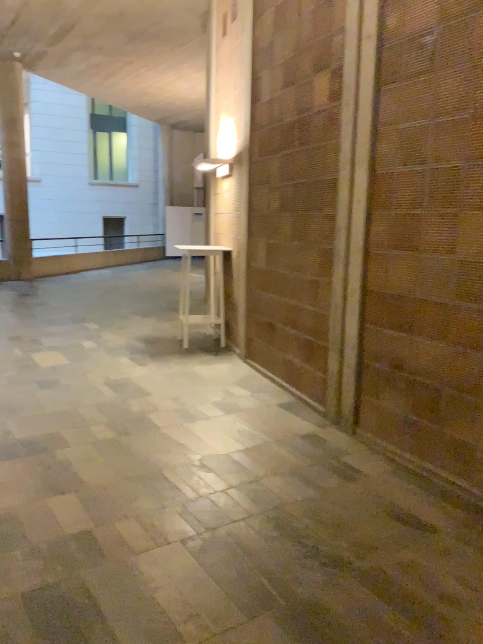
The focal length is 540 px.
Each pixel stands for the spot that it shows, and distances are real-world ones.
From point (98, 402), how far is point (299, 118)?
111 inches

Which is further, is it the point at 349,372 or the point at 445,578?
the point at 349,372

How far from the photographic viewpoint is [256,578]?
7.42ft

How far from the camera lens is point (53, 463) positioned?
129 inches

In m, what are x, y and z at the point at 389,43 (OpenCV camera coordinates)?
(0.90, -1.69, 3.28)

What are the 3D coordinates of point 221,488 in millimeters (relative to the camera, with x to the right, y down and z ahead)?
(-119, 945, 3023)

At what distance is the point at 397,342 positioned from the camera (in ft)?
11.2

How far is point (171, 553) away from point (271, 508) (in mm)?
627

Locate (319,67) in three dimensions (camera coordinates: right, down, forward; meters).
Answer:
(0.58, -1.89, 4.02)

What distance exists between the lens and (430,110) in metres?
3.06

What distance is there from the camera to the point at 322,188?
4039mm

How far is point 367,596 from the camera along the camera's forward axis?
7.13ft

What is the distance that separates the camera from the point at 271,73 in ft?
15.5

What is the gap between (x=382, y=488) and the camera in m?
3.08

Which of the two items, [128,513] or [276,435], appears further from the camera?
[276,435]

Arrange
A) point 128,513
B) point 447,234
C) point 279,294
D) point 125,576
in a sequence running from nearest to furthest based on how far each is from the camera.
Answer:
point 125,576
point 128,513
point 447,234
point 279,294

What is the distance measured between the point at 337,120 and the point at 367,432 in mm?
2196

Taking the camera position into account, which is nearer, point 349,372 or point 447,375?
point 447,375

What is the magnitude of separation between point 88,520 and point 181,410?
1612 millimetres

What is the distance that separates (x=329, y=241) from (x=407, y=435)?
4.87 ft

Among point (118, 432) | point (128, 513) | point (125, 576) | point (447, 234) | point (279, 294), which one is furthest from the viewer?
point (279, 294)

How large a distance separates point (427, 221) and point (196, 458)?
2.01m

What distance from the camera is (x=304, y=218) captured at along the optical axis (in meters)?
4.32
